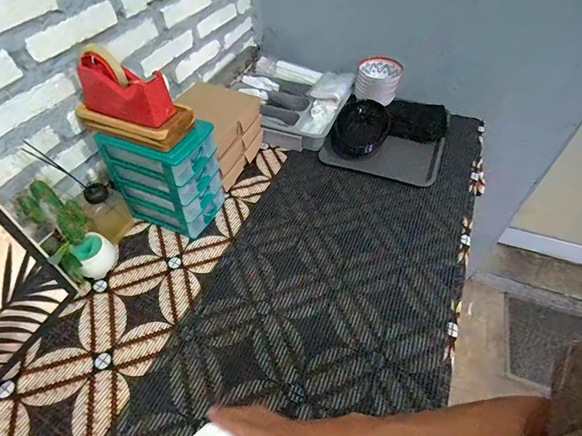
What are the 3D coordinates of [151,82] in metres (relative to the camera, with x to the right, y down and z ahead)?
(-0.230, -0.223, 0.583)

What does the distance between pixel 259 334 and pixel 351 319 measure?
0.540ft

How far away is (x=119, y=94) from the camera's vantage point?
1.940 ft

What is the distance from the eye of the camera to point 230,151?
87.3cm

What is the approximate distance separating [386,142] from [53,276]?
786 millimetres

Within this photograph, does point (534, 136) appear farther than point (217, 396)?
Yes

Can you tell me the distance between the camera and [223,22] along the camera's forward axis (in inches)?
39.38

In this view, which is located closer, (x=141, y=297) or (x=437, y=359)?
(x=437, y=359)

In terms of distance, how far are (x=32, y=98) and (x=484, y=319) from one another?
1675mm

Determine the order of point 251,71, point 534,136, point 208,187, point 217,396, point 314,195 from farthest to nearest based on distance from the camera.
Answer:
point 534,136 > point 251,71 > point 314,195 > point 208,187 > point 217,396

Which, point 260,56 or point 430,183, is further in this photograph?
point 260,56

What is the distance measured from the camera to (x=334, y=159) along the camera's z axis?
90.7 centimetres

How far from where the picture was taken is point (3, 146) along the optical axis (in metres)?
0.554

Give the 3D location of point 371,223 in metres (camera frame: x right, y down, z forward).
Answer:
(0.173, 0.011, 0.788)

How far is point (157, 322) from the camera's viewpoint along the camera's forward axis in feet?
2.088

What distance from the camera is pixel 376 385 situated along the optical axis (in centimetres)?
57.1

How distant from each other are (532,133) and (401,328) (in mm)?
1163

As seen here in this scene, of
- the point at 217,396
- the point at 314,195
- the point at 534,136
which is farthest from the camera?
the point at 534,136

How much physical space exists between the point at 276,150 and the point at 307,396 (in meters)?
0.614

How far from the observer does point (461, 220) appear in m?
0.795

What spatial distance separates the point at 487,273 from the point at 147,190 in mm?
1464

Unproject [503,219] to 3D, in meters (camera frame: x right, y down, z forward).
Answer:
(0.921, 0.005, 1.609)

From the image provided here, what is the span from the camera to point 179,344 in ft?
1.998
